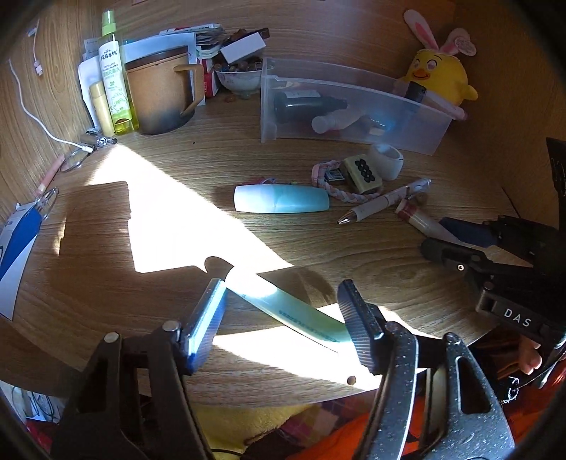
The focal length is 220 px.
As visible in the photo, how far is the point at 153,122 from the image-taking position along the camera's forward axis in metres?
0.224

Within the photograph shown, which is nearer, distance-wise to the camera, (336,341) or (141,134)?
(336,341)

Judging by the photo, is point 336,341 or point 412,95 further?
point 412,95

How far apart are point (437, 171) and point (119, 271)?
365 mm

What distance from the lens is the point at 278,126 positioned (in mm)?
222

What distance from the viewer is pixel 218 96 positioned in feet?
1.085

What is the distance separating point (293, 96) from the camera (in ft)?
0.626

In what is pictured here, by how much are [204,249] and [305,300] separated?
76 millimetres

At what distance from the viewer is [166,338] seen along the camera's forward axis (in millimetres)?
65

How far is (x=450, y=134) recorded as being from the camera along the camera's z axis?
1.127 ft

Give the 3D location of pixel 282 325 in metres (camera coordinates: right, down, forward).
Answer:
(0.000, 0.055, 0.115)

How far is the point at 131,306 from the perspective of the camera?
112 millimetres

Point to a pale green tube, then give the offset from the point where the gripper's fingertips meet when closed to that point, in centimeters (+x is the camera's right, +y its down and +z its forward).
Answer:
(287, 308), offset (0.2, 0.6, -2.3)

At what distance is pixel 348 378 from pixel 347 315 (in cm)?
4.2

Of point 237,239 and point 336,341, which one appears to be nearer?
point 336,341

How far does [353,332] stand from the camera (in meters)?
0.084

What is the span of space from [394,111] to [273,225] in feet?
0.646

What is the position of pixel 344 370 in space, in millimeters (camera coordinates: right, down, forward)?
(34, 79, 99)

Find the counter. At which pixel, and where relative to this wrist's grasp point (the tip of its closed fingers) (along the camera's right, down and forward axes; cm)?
(177, 219), offset (-8.3, -4.2, 2.7)
